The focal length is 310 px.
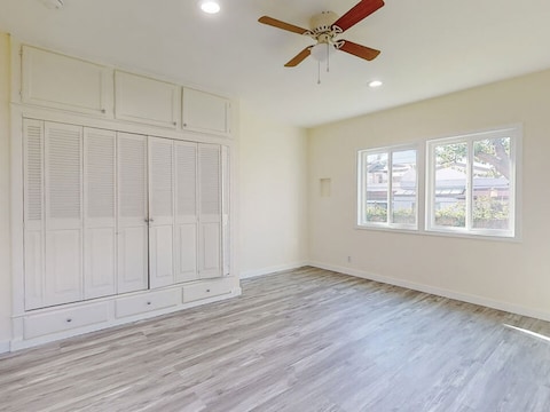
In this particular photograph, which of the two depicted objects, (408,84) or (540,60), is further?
(408,84)

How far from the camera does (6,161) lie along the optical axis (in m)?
2.79

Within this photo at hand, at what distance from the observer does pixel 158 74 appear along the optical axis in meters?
3.56

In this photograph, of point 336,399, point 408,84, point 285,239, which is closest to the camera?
point 336,399

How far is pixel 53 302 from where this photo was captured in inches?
118

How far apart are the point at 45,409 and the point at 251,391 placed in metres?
1.32

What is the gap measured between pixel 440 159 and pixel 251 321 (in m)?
3.37

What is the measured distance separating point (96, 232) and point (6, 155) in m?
1.01

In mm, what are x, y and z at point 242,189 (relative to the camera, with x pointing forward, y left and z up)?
(5164, 542, 280)

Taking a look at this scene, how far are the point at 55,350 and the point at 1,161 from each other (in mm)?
1738

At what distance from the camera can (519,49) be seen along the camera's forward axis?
9.29ft

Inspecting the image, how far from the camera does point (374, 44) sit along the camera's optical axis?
2.79 m

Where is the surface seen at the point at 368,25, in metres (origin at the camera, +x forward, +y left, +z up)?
(2.50, -0.77, 1.48)

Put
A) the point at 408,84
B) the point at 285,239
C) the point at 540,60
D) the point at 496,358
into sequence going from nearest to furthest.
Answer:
the point at 496,358
the point at 540,60
the point at 408,84
the point at 285,239

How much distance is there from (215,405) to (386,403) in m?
1.13

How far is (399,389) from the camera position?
7.08ft

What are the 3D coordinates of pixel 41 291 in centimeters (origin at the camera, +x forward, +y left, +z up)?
(294, 218, -80)

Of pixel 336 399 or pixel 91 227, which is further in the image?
pixel 91 227

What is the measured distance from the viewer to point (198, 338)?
3.01 metres

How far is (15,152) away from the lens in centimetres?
281

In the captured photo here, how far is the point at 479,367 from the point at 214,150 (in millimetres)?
3581

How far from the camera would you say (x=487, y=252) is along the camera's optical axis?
12.3 ft

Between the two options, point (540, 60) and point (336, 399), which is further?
point (540, 60)
